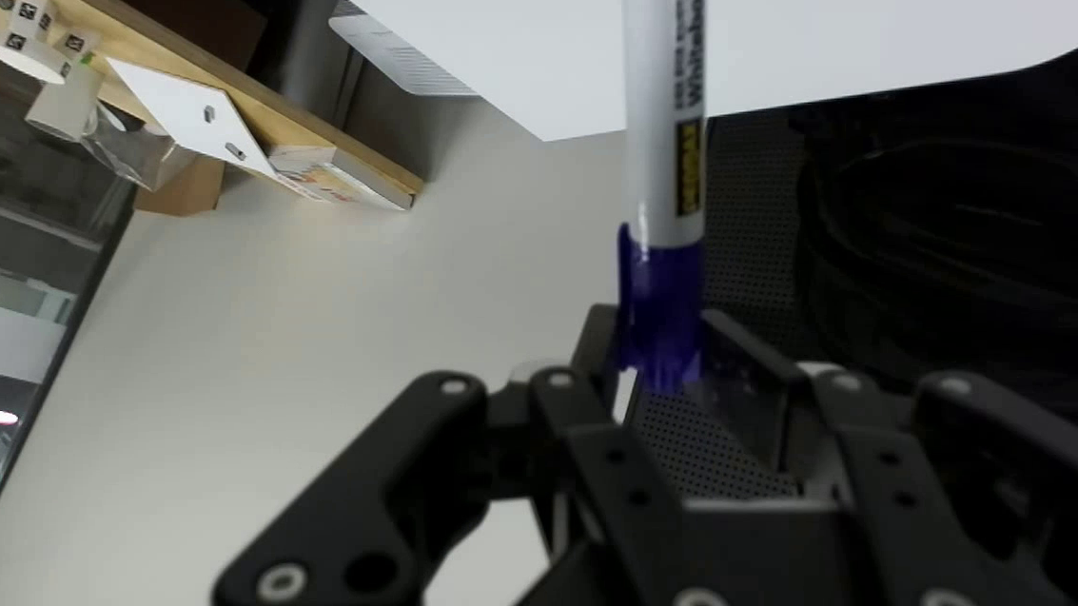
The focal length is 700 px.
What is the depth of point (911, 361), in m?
0.56
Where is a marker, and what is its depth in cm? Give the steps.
Position in the image: (662, 112)
Edge pixels: (627, 155), (706, 156)
Size in the image = √((706 − 627)² + (156 − 155)²) = 79 px
Real size ≈ 1.6 cm
Distance from the camera = focal length × real size / size in the image = 700 × 1.6 / 79 = 14.2 cm
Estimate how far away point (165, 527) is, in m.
1.59
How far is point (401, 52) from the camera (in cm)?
127.0
